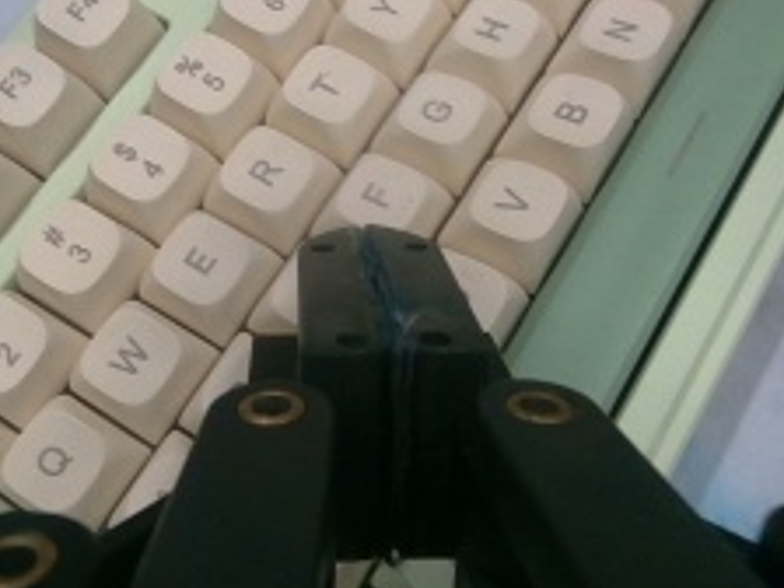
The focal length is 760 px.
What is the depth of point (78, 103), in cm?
13.3
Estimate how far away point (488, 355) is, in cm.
8.4
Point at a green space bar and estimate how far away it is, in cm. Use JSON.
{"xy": [701, 148], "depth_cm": 11.8}
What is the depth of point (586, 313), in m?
0.112
